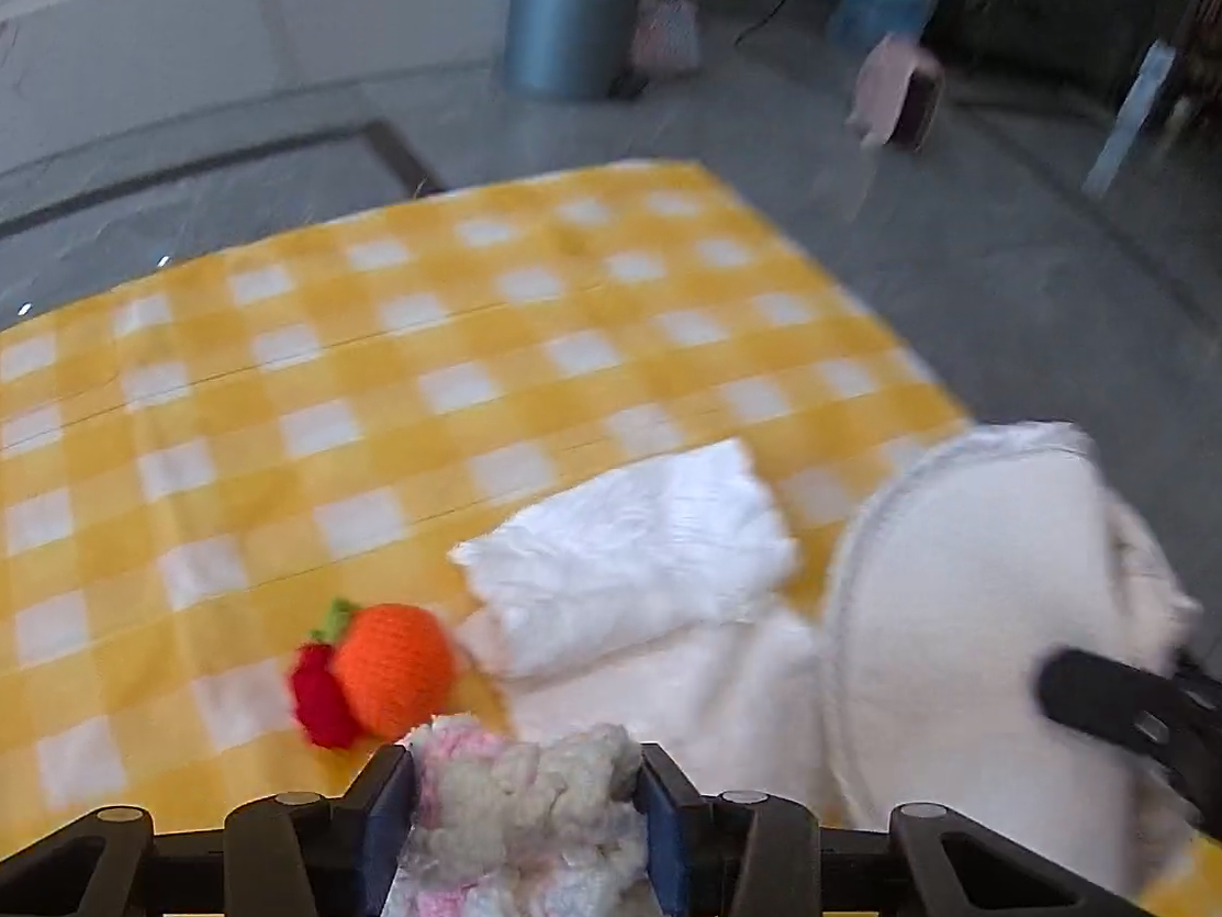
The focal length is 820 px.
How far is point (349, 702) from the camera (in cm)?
24.6
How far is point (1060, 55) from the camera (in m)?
1.98
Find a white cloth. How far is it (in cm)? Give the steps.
Pixel: (631, 606)
Opposite edges: (496, 683), (802, 619)
Size in pixels = √((802 − 496)² + (683 − 619)²) = 313 px
True size ≈ 10.7 cm
Depth = focal length × true size / size in pixels = 820 × 10.7 / 313 = 28.0 cm
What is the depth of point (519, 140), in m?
1.27
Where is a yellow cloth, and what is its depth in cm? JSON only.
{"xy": [27, 586], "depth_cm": 27.4}
